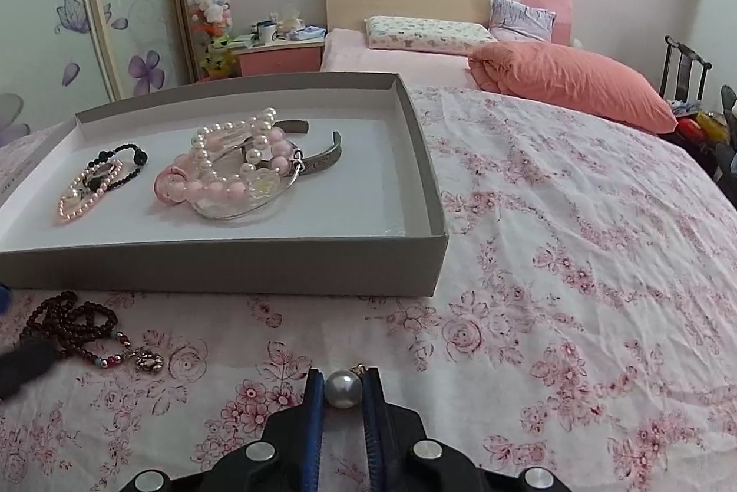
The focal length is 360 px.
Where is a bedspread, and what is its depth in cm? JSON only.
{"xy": [607, 331], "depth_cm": 13.9}
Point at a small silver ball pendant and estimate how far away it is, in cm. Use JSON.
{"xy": [342, 387], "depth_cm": 11.8}
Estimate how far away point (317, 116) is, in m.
0.266
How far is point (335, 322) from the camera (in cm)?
14.7
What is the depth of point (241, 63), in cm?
159.5
